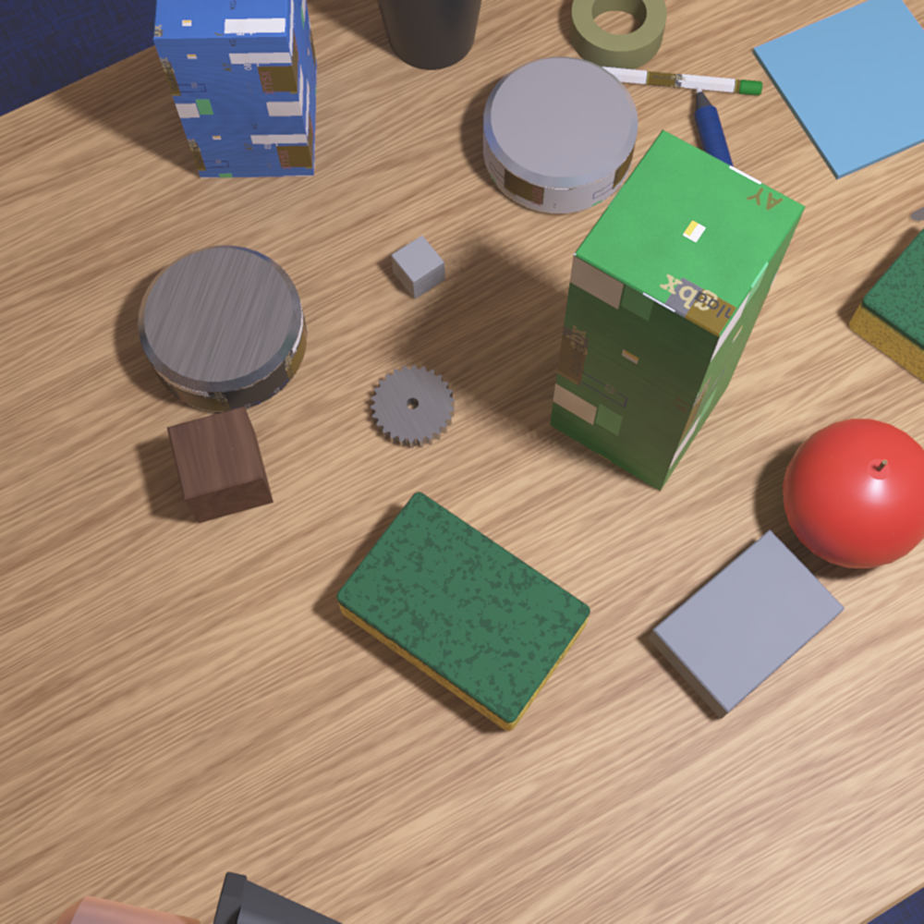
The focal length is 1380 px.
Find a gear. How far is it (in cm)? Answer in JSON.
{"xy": [419, 419], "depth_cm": 71.9}
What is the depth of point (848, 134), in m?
0.782
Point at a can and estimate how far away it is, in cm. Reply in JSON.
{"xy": [559, 134], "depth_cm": 74.8}
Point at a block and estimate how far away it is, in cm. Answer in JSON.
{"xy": [418, 267], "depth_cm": 73.7}
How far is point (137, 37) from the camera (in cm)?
178.8
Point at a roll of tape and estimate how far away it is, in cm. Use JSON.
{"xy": [616, 45], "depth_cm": 78.8}
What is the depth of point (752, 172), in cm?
78.0
